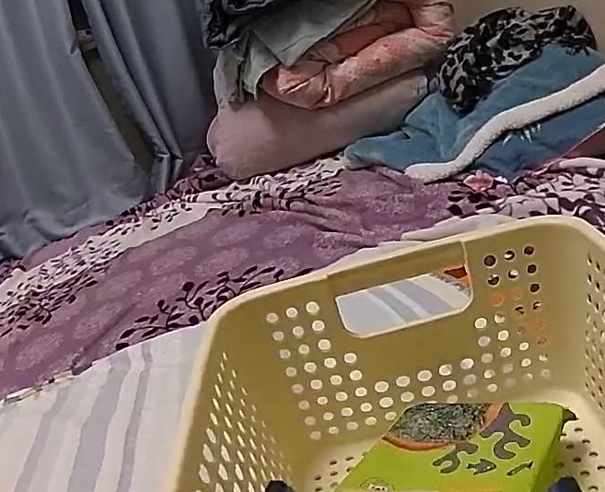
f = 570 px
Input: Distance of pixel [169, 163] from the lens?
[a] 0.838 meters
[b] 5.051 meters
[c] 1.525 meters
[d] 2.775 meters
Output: c
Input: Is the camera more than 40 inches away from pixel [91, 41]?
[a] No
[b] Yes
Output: b
